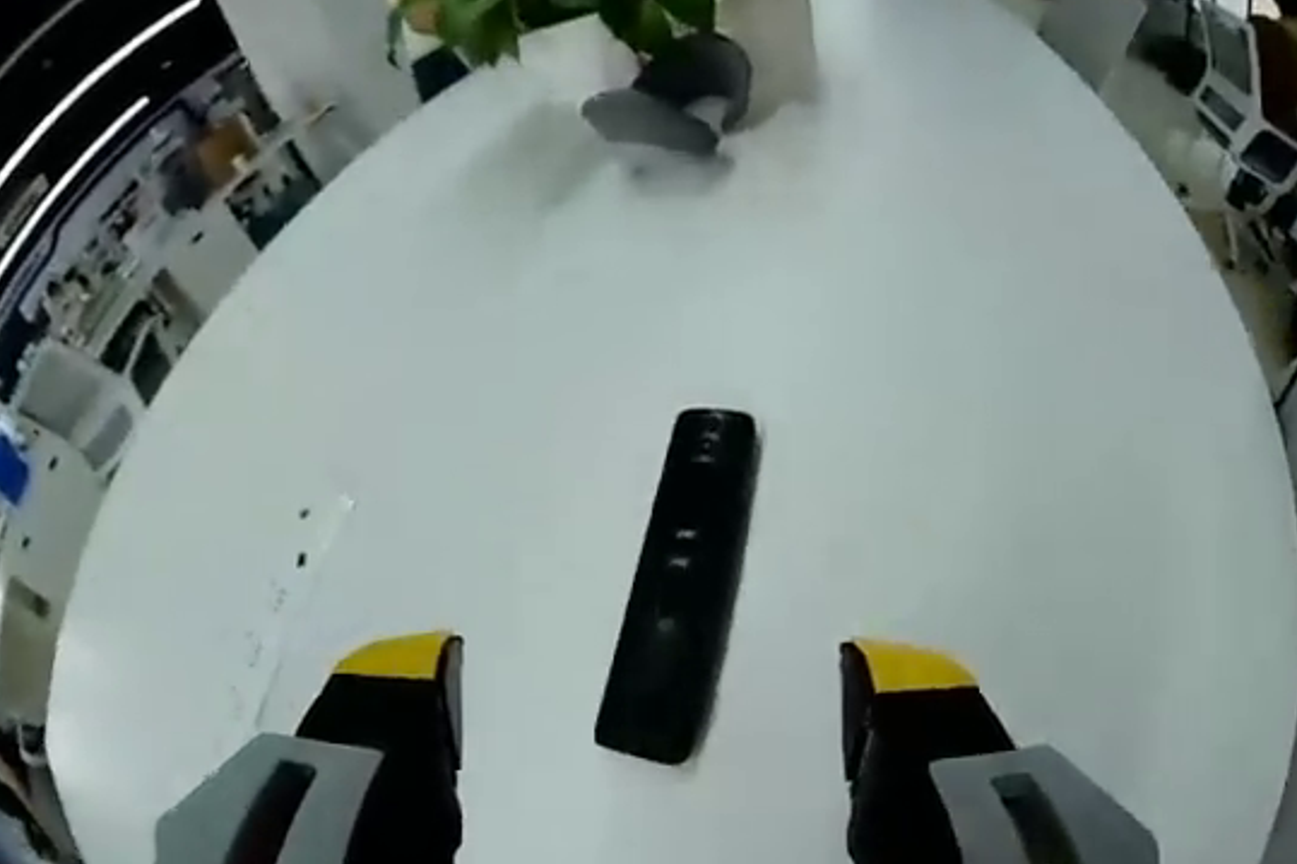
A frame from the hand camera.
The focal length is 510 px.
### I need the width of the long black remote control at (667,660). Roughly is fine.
4 cm.

